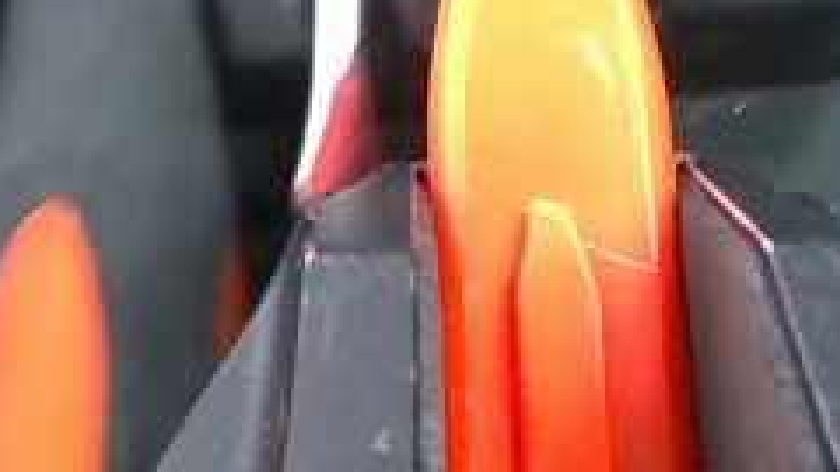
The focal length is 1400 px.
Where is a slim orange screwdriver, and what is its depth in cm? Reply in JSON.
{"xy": [547, 1], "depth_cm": 9.7}
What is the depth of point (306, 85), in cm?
12.3
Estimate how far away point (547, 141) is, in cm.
9.2
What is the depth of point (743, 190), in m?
0.091
